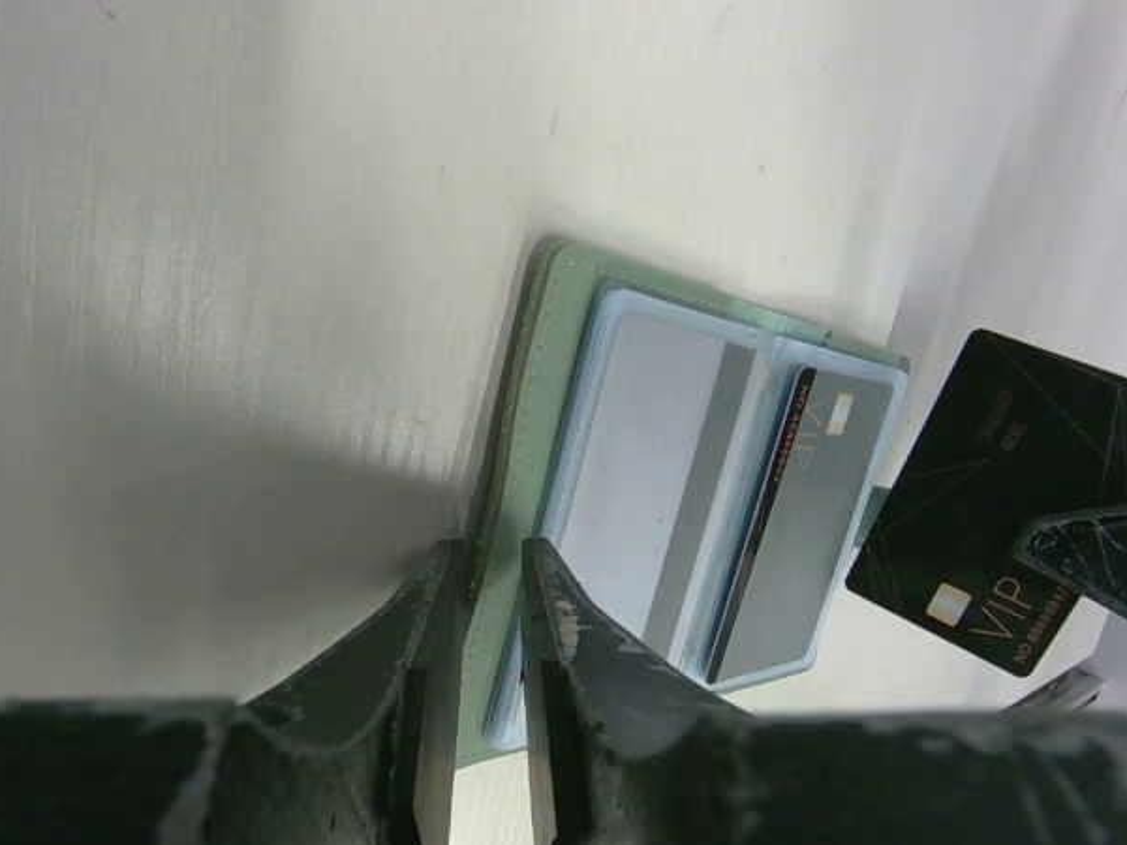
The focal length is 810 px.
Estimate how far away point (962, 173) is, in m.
0.241
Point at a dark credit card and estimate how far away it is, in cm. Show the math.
Position in the image: (1047, 440)
Edge pixels: (946, 638), (1087, 366)
Apparent size = √((1087 − 946)² + (638 − 366)²) = 306 px
Physical size ≈ 8.0 cm
Distance = focal length × physical size / apparent size = 810 × 8.0 / 306 = 21.2 cm
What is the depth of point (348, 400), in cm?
12.6
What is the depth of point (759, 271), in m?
0.187
